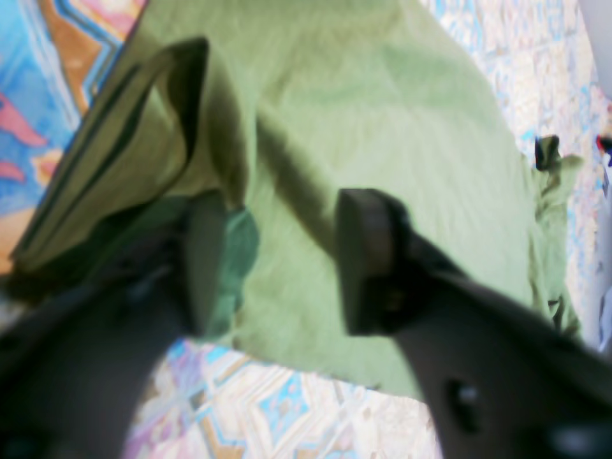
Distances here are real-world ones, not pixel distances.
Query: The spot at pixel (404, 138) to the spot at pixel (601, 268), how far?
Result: 0.788 m
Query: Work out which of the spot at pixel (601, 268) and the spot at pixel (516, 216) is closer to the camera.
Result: the spot at pixel (516, 216)
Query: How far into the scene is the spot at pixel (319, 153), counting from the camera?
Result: 0.197 m
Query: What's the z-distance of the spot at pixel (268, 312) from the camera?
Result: 0.169 m
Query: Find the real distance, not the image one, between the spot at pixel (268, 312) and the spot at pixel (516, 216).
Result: 0.332 m
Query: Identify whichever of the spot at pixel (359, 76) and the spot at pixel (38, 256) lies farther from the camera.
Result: the spot at pixel (359, 76)
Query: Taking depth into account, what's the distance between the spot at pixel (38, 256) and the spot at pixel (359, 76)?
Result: 0.190 m
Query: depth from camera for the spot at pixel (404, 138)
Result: 0.252 m
